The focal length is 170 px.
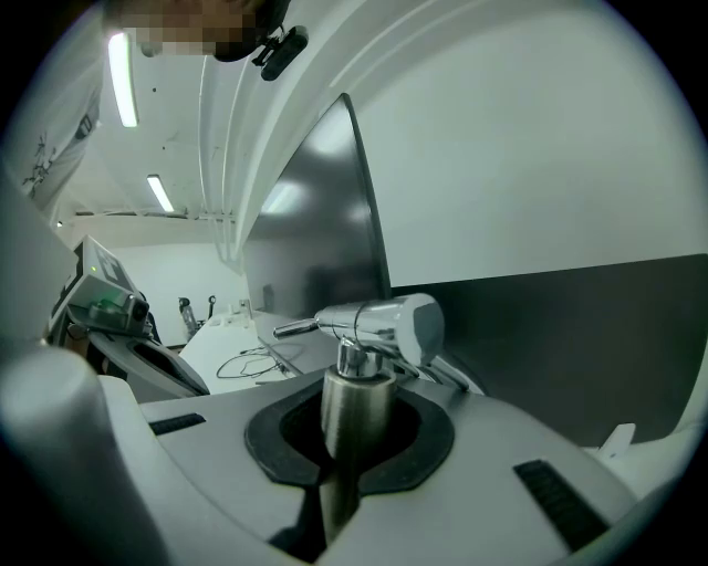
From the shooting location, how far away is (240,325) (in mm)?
1457

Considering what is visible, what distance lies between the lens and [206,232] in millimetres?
3257

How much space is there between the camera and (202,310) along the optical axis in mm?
2967

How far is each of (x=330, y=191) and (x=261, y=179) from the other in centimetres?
153.1

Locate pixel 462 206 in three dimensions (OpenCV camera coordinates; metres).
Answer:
(0.179, -0.125, 0.235)

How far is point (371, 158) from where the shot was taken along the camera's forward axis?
0.38m

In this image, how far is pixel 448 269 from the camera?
266 millimetres

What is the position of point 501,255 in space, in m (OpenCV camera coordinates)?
(0.215, -0.038, 0.197)

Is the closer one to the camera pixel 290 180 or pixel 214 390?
pixel 290 180

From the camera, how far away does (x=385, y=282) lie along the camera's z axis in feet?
0.40

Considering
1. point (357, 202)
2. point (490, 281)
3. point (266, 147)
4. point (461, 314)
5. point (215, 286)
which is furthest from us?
point (215, 286)

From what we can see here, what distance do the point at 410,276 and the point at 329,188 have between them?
0.24 meters

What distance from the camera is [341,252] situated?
0.15 meters

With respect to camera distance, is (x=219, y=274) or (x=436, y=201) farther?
(x=219, y=274)

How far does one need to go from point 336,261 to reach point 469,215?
0.765ft

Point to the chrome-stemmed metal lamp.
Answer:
(354,412)

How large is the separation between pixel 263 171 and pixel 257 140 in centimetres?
35.6

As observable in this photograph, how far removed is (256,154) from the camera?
1.11 m
